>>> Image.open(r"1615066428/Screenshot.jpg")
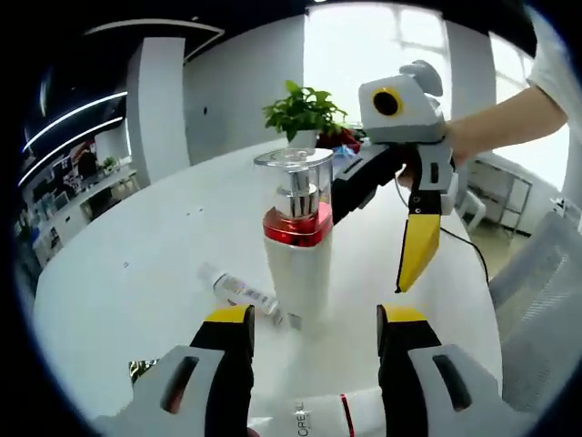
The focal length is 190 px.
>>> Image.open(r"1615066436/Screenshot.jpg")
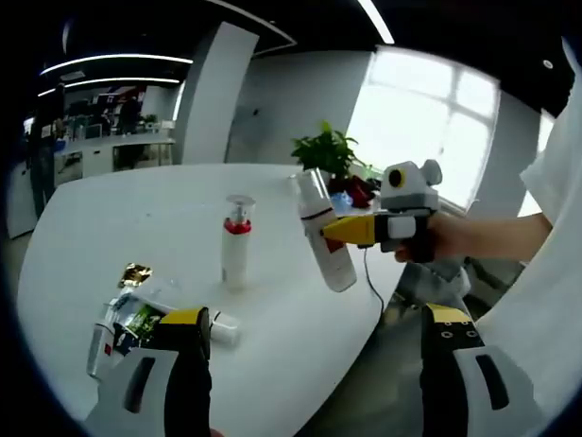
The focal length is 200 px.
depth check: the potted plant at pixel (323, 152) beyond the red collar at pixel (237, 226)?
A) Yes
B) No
A) Yes
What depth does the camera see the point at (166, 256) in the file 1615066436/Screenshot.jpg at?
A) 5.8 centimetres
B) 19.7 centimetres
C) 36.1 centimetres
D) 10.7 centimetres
C) 36.1 centimetres
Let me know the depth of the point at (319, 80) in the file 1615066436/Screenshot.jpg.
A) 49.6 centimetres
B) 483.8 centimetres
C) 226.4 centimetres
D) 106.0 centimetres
C) 226.4 centimetres
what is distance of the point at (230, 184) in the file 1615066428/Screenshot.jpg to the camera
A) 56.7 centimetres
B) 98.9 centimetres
A) 56.7 centimetres
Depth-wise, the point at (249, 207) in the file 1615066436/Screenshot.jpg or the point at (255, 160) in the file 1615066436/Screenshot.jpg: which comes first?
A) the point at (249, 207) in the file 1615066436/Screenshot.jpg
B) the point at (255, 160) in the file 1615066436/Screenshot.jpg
A) the point at (249, 207) in the file 1615066436/Screenshot.jpg
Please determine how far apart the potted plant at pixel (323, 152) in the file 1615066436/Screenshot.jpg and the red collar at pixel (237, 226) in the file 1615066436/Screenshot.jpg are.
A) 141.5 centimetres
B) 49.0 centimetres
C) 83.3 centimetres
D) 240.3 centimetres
C) 83.3 centimetres
